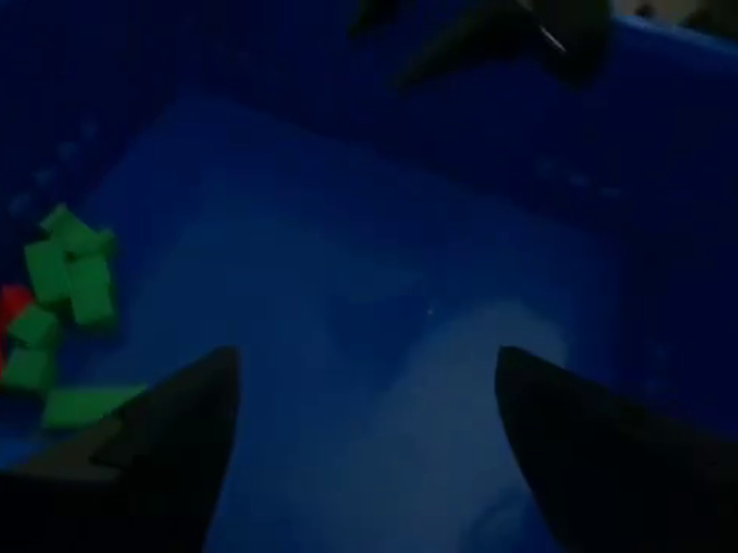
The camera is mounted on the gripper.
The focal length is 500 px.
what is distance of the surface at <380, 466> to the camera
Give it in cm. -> The depth is 38.3 centimetres.
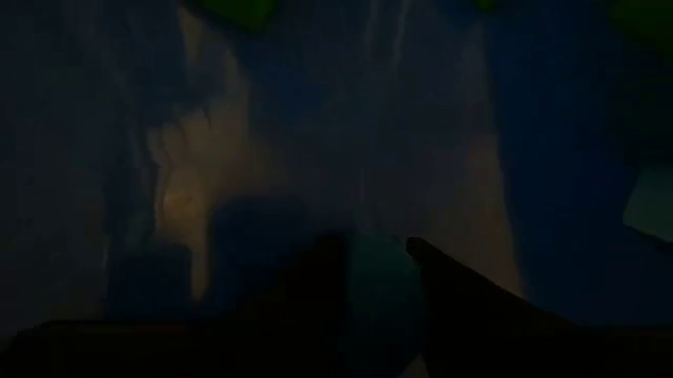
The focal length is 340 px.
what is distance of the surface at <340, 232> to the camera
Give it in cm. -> The depth is 10.5 centimetres.
